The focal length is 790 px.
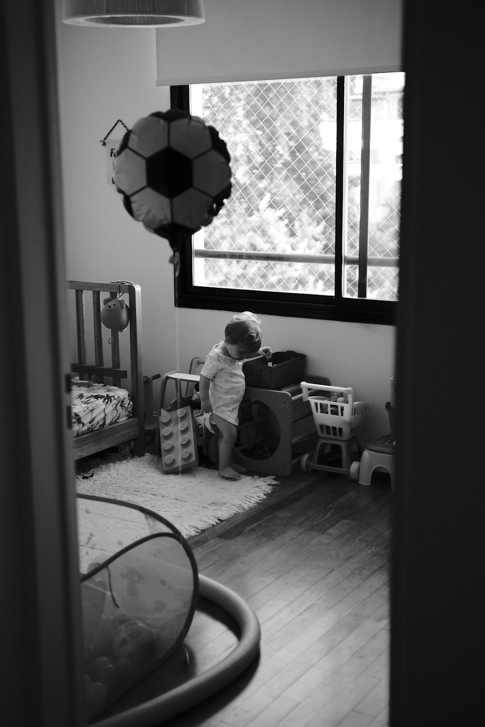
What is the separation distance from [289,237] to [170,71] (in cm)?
103

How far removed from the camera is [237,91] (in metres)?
3.95

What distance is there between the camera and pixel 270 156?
3934 millimetres

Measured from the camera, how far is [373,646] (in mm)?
2180

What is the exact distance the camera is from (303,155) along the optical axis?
3.85 meters

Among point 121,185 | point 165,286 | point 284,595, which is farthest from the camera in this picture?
point 165,286

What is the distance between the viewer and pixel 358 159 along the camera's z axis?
3701mm

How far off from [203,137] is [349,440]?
2.40 meters

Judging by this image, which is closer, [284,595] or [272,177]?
[284,595]

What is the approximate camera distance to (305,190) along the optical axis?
3883 mm

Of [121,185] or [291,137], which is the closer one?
[121,185]

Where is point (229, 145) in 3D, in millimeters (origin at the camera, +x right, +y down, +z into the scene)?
(-66, -1117, 4051)

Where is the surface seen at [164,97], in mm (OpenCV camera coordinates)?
(-412, -1399, 4160)

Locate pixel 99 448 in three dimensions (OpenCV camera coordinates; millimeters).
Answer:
(-647, 385, 3582)

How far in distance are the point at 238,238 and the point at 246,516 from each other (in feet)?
5.29

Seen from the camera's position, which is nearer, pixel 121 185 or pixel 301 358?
pixel 121 185

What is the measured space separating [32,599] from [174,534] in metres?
0.82

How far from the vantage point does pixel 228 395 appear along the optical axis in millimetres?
3594

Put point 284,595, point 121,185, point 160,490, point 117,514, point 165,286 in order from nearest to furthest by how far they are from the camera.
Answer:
point 121,185
point 117,514
point 284,595
point 160,490
point 165,286

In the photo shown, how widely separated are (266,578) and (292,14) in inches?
98.0

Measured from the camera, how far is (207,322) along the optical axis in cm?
423

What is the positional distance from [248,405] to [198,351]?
603 mm

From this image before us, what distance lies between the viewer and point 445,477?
91 cm
